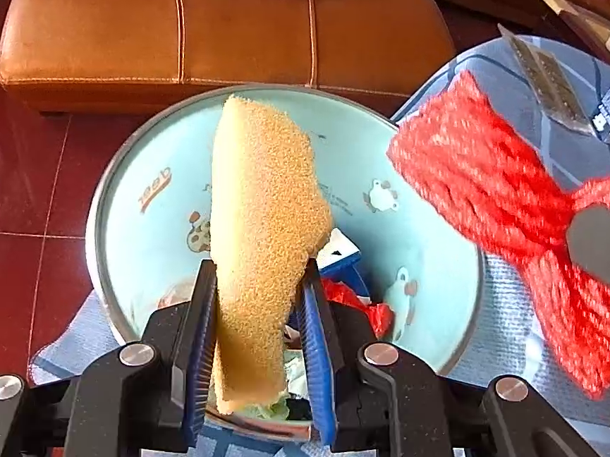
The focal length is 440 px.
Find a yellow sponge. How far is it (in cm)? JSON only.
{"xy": [269, 219], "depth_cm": 11.2}
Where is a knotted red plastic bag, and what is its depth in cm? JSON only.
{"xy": [458, 152], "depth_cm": 11.1}
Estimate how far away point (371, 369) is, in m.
0.07
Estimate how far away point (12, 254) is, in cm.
77.5
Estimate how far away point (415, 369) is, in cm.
7.3
